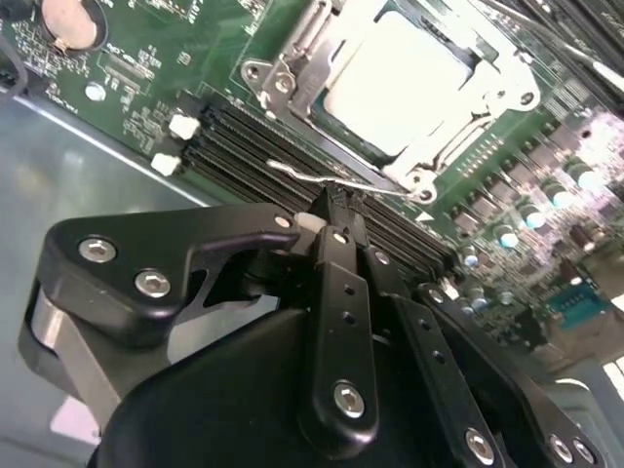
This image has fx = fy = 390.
**Question:** Under 7 cm from the camera, the point at pixel column 293, row 68? Reply YES or NO.
**Answer:** NO

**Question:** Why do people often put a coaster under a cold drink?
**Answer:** A coaster keeps moisture from the glass from marking the table.

**Question:** Looking at this photo, what's the depth of the spot at pixel column 554, row 39? In cm, please.
**Answer:** Depth: 13.8 cm.

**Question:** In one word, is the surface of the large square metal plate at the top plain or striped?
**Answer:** Plain

**Question:** Estimate, in the real 3D scene, the distance from the point at pixel column 293, row 68 to the spot at pixel column 64, row 174. In cm, please.
**Answer:** Best guess: 10.3 cm.

**Question:** Given the spot at pixel column 64, row 174 and the spot at pixel column 137, row 345, return the one closer to the camera.
**Answer:** The nearer one is the spot at pixel column 137, row 345.

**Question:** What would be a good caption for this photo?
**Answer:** A black robotic hand reaches over a computer circuit board.

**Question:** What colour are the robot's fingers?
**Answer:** The robot's fingers are black.

